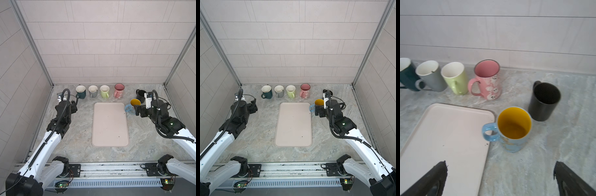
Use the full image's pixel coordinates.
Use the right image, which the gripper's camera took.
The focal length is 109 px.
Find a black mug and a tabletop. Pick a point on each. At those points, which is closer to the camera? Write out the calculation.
Black mug: at (543, 103), depth: about 30.7 cm
Tabletop: at (582, 135), depth: about 35.2 cm
Comparison: 30.7 < 35.2
Closer to the camera: black mug
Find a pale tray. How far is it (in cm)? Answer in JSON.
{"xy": [443, 135], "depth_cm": 37.3}
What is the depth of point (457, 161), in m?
0.33
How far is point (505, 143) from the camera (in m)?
0.28
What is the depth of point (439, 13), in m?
0.44
